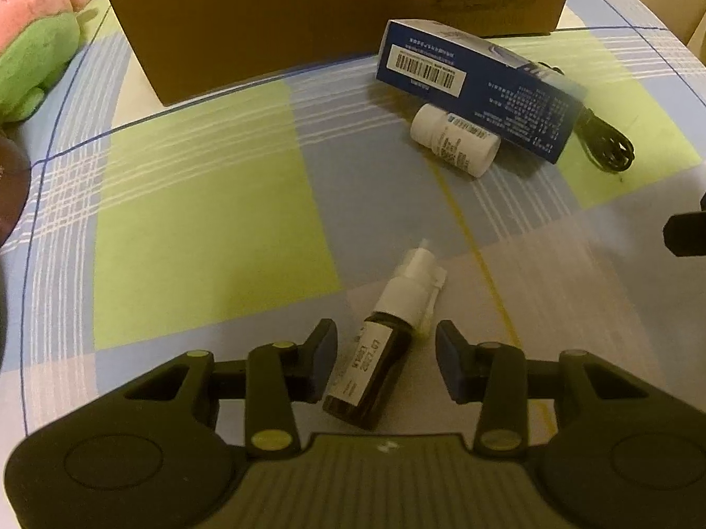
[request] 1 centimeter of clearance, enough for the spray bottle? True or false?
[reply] false
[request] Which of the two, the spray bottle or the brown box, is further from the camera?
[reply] the brown box
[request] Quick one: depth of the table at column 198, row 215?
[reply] 21.2 centimeters
